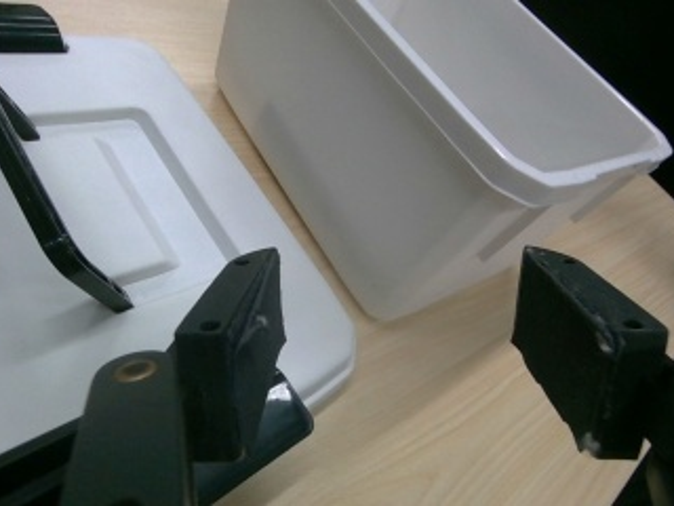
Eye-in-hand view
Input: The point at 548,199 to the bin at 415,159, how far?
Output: Around 57 millimetres, point to point.
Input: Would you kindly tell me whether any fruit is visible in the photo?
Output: No, there isn't any.
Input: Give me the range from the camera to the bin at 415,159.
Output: 194 millimetres or so.
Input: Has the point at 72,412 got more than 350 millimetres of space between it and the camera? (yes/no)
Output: no
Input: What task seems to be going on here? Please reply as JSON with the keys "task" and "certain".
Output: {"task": "handling a white container and what looks like its lid", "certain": false}
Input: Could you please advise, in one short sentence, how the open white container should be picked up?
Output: Grip it firmly by its rim and keep it level while lifting.
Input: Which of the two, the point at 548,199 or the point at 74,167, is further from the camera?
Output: Looks like the point at 74,167.
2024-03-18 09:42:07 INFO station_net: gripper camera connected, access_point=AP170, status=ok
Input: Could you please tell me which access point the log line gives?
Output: AP170
